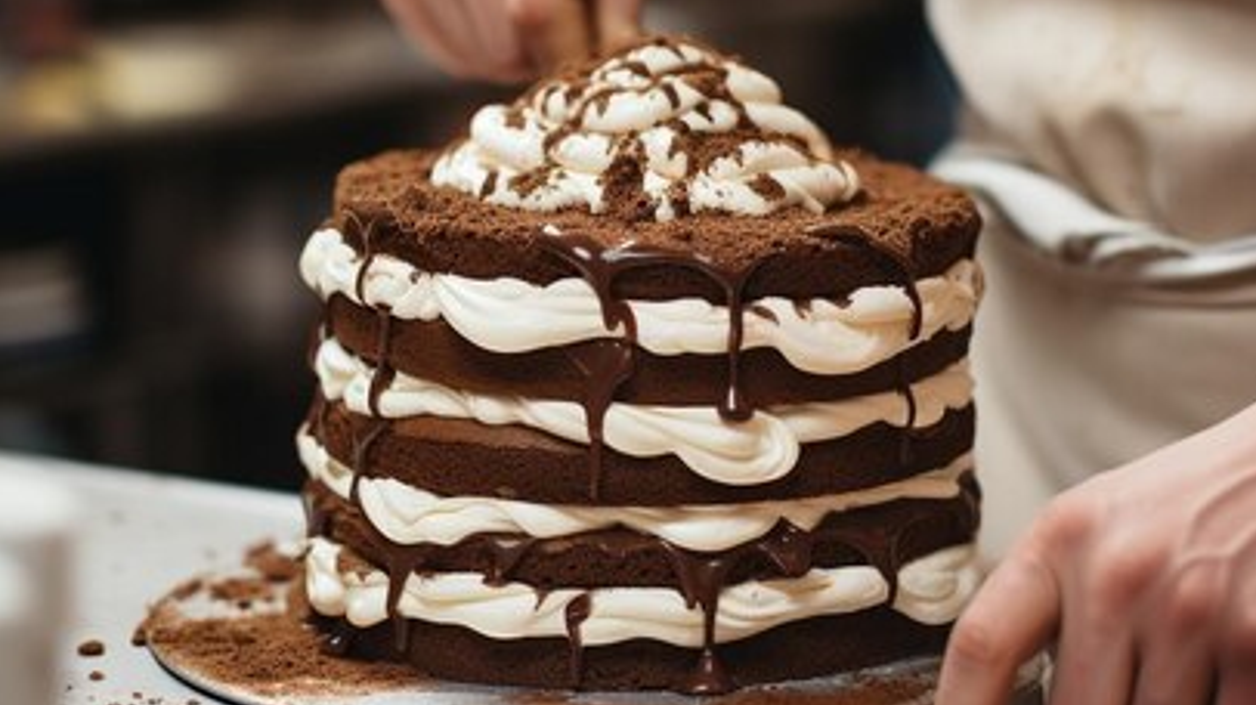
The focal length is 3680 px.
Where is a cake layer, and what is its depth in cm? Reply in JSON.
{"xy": [589, 517], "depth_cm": 110.8}
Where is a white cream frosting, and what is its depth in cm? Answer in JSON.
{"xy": [657, 323], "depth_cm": 109.2}
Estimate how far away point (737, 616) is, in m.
1.114
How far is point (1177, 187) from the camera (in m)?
1.300
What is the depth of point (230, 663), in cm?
113.8
